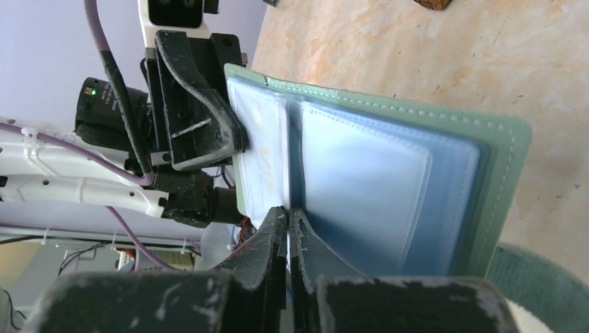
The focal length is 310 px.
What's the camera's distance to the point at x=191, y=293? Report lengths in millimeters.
32 mm
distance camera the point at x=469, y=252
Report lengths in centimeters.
8.9 cm
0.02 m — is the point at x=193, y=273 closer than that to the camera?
No
